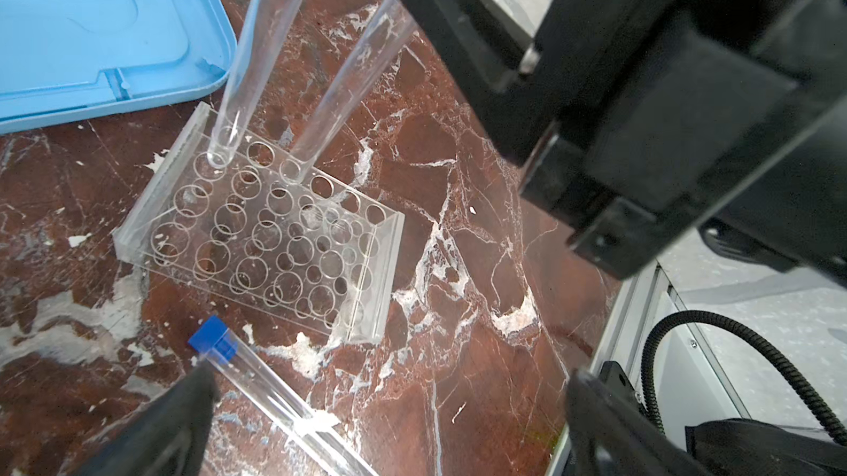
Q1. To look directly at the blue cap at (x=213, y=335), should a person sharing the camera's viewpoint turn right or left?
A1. Left.

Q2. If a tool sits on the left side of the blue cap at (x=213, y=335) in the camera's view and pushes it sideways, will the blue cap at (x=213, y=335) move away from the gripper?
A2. No.

